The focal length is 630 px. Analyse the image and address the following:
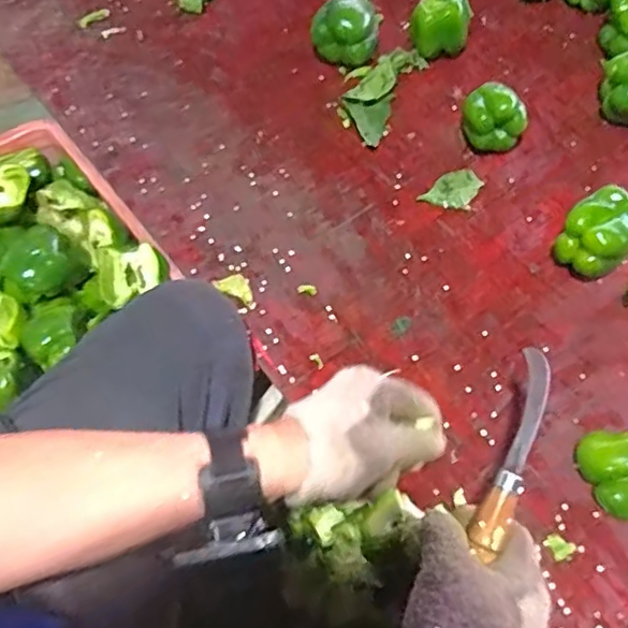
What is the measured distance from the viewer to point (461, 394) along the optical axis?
1.797 feet

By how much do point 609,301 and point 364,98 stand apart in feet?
1.134

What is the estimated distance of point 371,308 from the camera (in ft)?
1.962

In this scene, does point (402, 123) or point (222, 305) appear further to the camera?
point (402, 123)

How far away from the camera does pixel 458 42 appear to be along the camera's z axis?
27.63 inches

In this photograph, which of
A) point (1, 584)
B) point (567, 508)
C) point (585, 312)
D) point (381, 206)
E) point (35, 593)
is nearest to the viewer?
point (1, 584)

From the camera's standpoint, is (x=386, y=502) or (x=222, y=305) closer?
(x=386, y=502)

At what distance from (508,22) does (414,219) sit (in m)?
0.337

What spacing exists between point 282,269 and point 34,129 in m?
0.416

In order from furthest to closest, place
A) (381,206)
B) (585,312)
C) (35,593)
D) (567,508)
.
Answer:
1. (381,206)
2. (585,312)
3. (567,508)
4. (35,593)

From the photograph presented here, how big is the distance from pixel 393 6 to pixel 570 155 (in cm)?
32.3

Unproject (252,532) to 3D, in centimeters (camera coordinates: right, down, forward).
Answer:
(-3.8, 14.1, 41.9)

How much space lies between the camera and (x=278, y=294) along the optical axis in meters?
0.612

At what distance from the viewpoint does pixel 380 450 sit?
16.26 inches

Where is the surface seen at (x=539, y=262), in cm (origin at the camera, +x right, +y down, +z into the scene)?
(22.1, -5.1, 60.0)

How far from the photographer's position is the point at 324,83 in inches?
29.09

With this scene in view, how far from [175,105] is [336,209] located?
0.243 metres

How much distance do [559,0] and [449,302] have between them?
46.4 centimetres

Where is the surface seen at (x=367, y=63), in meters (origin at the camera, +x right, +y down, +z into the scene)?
(0.064, -0.295, 0.727)

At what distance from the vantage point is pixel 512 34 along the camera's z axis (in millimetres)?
752

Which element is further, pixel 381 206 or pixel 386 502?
pixel 381 206

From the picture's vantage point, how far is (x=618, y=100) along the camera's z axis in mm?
636

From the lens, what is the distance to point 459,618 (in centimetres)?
36.2
